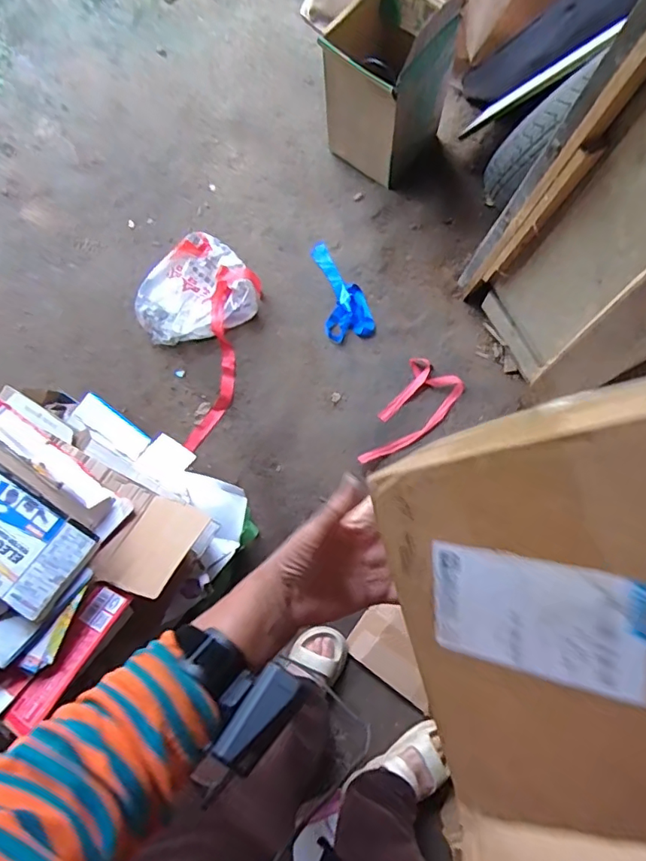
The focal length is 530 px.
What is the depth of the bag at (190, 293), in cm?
133.4
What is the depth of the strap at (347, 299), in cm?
139.4
